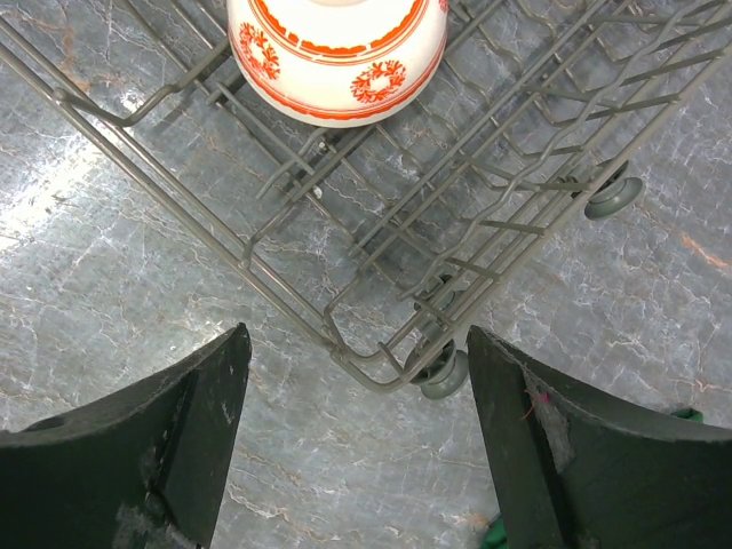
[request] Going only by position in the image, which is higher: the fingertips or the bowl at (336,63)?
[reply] the bowl at (336,63)
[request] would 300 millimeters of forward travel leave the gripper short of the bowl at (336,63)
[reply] no
